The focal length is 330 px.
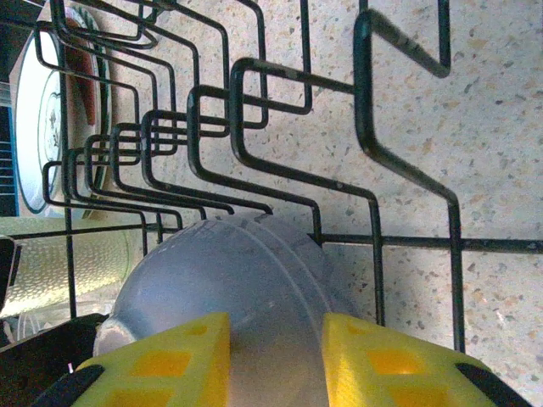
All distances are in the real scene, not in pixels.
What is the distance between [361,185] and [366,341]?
87 mm

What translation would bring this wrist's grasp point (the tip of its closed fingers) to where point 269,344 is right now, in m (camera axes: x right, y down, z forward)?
(-0.002, 0.005, 0.002)

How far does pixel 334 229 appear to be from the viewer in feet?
0.521

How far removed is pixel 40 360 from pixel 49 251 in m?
0.098

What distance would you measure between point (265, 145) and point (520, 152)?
0.384 feet

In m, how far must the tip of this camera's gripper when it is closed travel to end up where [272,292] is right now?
0.013

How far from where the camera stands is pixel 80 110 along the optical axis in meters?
0.326

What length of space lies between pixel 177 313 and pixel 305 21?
5.82 inches

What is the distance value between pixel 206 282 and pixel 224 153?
0.123m

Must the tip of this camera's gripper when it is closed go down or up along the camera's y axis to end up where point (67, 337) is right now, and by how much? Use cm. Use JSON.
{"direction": "down", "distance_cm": 4.5}

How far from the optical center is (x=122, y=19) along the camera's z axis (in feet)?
0.993

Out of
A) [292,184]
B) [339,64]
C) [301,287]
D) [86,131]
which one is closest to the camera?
[301,287]

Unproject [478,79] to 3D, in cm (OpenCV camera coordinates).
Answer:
(7.3, -4.5, 11.6)

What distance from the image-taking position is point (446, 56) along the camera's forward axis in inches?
4.64

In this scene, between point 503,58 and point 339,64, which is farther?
point 339,64

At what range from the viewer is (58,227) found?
0.266 meters

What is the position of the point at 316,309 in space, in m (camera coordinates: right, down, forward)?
(0.014, 0.032, 0.104)

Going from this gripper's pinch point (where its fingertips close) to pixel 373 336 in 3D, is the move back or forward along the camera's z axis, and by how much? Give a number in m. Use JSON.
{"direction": "back", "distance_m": 0.018}

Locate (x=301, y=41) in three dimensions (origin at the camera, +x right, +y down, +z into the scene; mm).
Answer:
(15, -84, 167)

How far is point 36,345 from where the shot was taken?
0.592 ft

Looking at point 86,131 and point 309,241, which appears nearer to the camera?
point 309,241

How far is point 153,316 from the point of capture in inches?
4.06

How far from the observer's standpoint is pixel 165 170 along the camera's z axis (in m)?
0.262

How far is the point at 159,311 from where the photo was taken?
103 mm

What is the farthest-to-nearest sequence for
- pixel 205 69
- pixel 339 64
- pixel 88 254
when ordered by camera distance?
1. pixel 88 254
2. pixel 205 69
3. pixel 339 64

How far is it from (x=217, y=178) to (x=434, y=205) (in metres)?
0.086

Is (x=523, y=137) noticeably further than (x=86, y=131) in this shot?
No
